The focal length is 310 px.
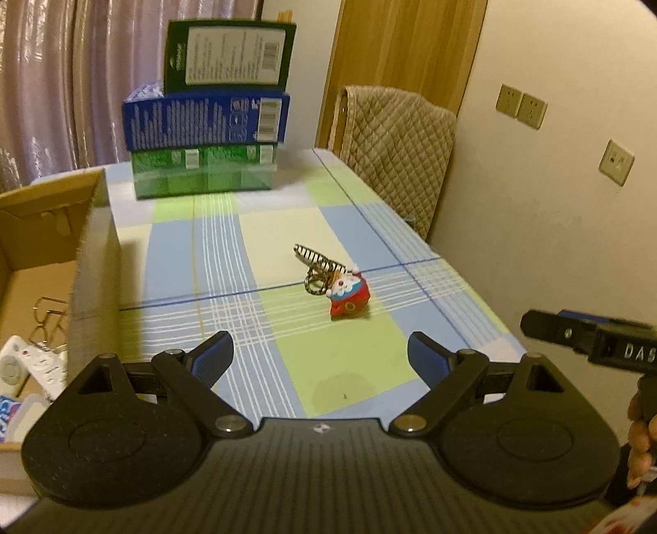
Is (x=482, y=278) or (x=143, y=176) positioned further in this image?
(x=482, y=278)

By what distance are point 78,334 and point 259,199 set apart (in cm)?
42.5

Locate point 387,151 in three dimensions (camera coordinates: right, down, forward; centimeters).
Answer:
(18.3, -29.9, 79.7)

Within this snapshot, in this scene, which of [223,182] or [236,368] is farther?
[223,182]

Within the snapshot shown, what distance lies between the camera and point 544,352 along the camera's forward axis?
2.372ft

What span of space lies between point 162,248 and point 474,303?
466 mm

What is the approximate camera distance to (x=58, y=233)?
30.4 cm

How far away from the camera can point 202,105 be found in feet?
1.37

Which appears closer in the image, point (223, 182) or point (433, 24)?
point (223, 182)

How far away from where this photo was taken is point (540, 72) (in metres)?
0.57

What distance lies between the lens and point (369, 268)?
0.44m

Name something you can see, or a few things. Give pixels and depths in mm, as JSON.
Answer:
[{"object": "little red toy", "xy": [350, 297], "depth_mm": 341}, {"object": "cardboard box", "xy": [95, 263], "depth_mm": 227}]

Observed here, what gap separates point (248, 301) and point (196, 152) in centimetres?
28.3

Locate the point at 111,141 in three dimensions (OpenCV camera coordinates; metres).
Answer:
(-1.018, -0.575, 1.153)

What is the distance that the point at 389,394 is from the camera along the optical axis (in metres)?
0.29

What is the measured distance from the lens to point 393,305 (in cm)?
39.2

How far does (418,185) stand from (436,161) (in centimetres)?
10.2

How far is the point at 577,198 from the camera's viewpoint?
1.923 ft
